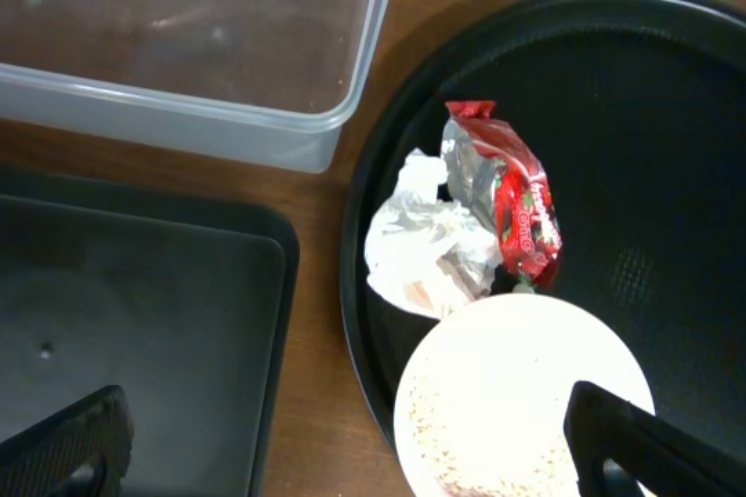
### From the fingertips, how far forward (along the gripper axis) is the shallow black tray @ column 637, row 84? No need to be exact. Tell me briefly.
About 24 cm along the axis.

### From the fingertips, how far forward (along the gripper axis) is the red wrapper @ column 527, row 228? No need to be exact. Tell me briefly.
About 15 cm along the axis.

### what's the side-to-side gap from the fingers to the shallow black tray @ column 637, row 84
No need to be exact. Tell me briefly.
Approximately 19 cm to the right.

### To get my fingers lined up with the red wrapper @ column 527, row 228, which way and how far do I move sideways? No need to be exact. Tell me briefly.
Around 9 cm to the right.

